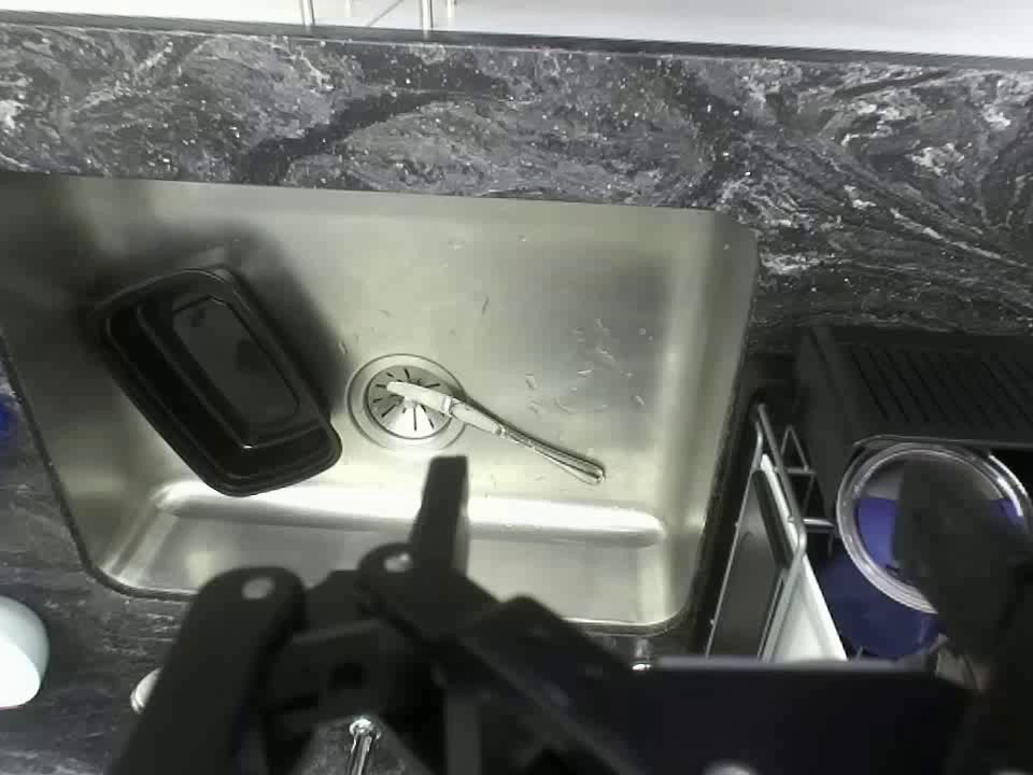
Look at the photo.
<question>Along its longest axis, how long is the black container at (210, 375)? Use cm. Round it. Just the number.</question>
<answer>22</answer>
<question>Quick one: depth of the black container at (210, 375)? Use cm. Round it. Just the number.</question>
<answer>74</answer>
